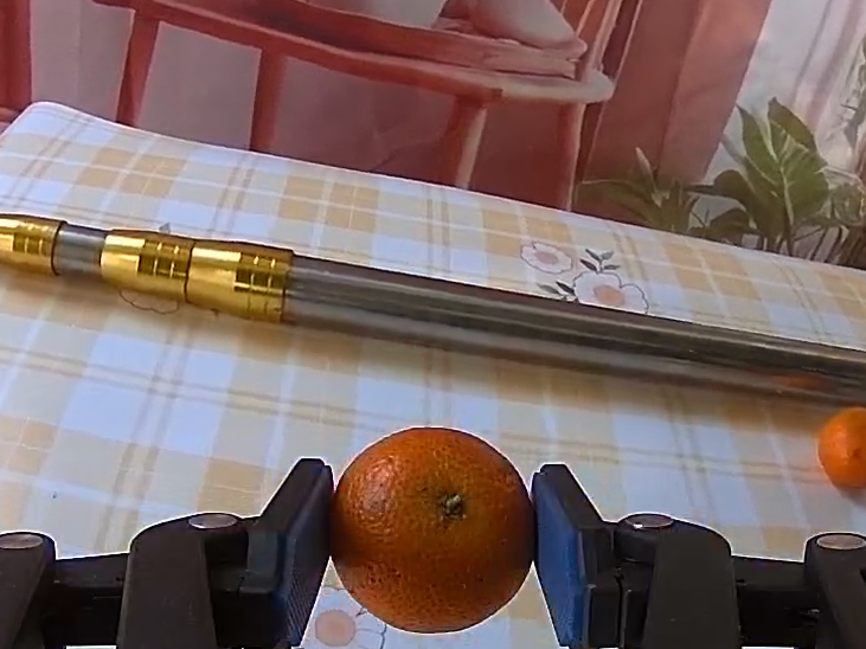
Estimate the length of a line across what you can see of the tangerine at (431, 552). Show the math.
Physical size ≈ 3.2 cm
Edge pixels: (431, 428), (431, 631)
Size in pixels = 631 - 428 = 203 px
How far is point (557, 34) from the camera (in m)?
0.734
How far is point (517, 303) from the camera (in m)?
0.368
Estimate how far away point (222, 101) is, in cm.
79.0
